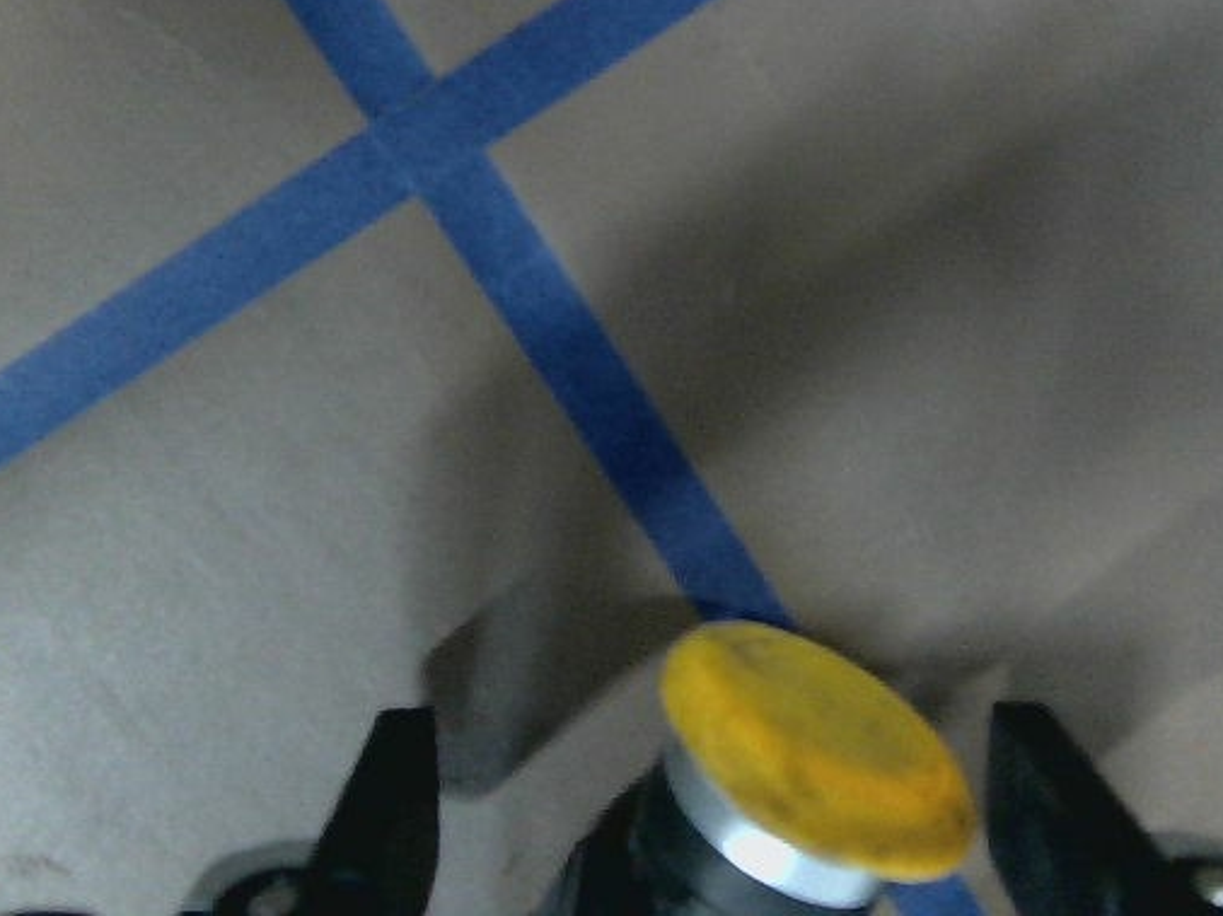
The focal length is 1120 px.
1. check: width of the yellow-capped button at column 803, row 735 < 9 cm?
yes
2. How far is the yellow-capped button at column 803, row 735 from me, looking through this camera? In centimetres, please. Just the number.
12.3
